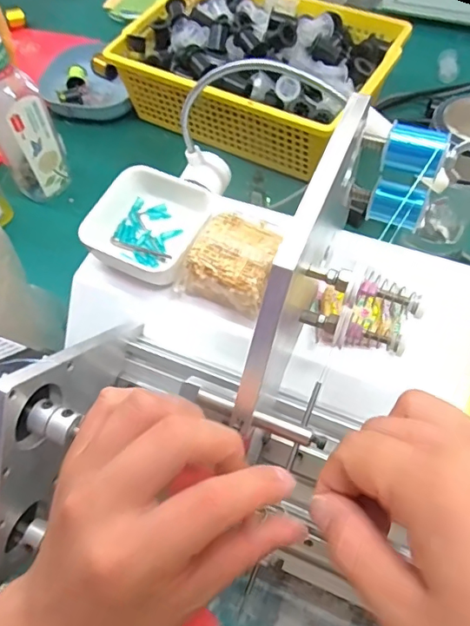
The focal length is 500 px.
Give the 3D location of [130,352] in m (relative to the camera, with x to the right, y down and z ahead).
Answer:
(-0.074, 0.028, 0.353)

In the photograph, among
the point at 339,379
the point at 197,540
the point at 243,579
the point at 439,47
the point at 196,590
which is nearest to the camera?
the point at 197,540

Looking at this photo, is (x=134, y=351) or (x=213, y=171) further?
(x=213, y=171)

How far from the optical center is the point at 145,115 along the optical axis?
684mm

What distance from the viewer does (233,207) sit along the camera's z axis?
0.36 m

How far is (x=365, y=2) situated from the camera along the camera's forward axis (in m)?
0.78

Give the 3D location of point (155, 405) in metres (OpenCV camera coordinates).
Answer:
(-0.034, 0.039, 0.211)

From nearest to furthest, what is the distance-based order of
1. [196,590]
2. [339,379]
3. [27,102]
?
[196,590]
[339,379]
[27,102]

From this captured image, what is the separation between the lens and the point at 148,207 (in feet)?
1.27

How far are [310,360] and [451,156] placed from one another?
143 mm

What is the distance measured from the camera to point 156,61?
64.9cm

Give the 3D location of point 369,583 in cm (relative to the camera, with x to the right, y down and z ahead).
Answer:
(4.9, 9.8, 17.7)

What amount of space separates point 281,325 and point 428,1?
709mm

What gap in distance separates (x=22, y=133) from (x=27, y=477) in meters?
0.40

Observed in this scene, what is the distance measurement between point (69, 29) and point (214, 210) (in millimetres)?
820

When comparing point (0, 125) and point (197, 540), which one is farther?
point (0, 125)

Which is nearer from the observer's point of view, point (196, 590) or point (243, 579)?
point (196, 590)

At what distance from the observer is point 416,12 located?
0.79 metres

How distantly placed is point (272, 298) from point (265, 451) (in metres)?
0.15

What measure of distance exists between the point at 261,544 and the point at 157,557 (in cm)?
6.1

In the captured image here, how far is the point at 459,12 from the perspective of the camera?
79.1cm

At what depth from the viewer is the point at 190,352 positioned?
376 millimetres

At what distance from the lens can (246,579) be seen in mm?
379
